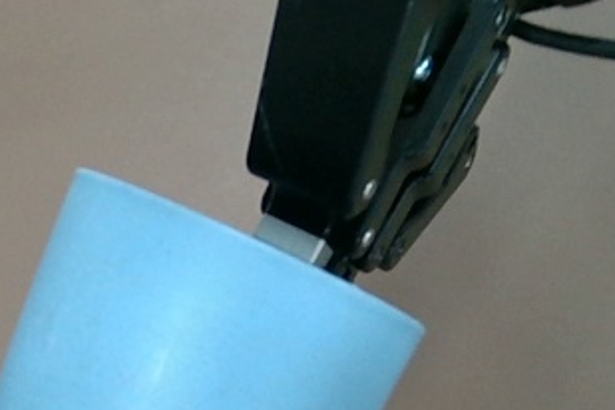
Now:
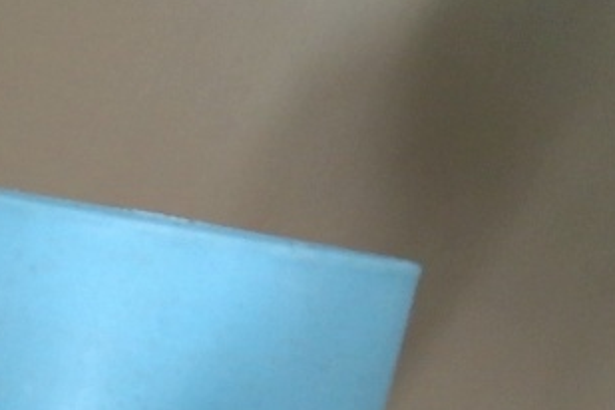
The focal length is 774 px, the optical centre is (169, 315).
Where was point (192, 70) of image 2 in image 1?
hidden
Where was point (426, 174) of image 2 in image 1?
out of view
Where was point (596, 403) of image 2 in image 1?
out of view
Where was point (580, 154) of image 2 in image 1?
out of view
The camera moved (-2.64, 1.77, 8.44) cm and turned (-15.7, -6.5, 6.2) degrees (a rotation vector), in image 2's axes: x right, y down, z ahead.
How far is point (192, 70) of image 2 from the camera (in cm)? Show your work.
Same point in image 1: hidden, so can't triangulate
Estimated depth: about 50.9 cm
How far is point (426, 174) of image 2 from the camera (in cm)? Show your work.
Same point in image 1: out of view, so can't triangulate
Estimated depth: about 49.4 cm
